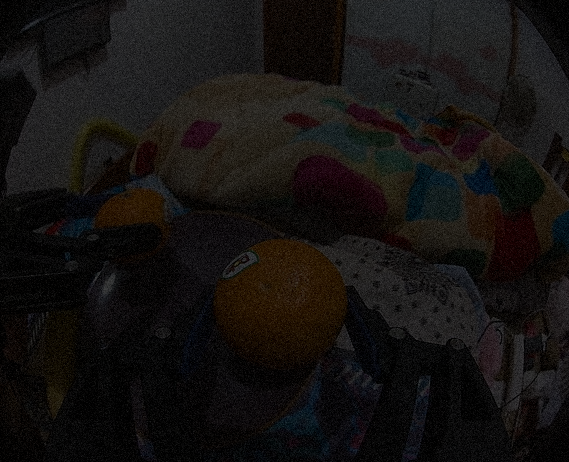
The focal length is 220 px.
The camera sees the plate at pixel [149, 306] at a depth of 6 inches.
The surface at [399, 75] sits 39 inches from the camera.
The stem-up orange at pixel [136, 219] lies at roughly 5 inches from the camera.
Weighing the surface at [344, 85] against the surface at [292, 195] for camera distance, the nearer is the surface at [292, 195].
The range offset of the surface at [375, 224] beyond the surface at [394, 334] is 10 inches.
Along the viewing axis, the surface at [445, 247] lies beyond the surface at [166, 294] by 5 inches.
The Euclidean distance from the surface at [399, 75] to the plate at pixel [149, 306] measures 65 inches.
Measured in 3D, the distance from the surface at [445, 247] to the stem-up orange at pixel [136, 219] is 16 inches.
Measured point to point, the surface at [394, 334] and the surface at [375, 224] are 11 inches apart.
